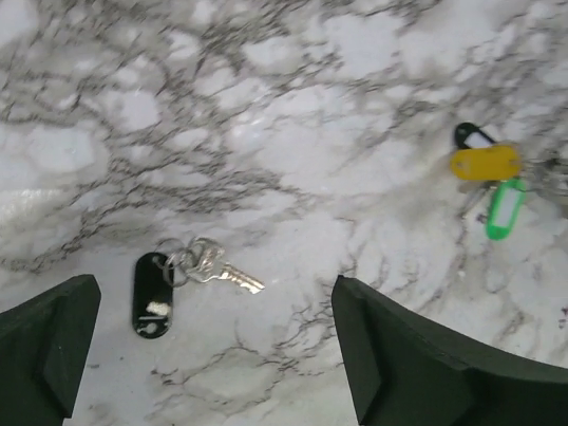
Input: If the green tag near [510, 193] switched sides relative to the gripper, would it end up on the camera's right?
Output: no
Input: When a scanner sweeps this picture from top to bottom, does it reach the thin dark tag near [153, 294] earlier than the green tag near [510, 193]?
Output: no
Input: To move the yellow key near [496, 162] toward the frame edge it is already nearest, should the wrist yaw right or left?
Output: left
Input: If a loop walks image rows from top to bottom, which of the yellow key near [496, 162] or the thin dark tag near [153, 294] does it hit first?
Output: the yellow key
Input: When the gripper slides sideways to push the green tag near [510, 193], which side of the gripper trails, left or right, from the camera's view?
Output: left
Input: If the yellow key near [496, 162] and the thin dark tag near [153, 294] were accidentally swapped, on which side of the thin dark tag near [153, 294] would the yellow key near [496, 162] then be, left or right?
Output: left
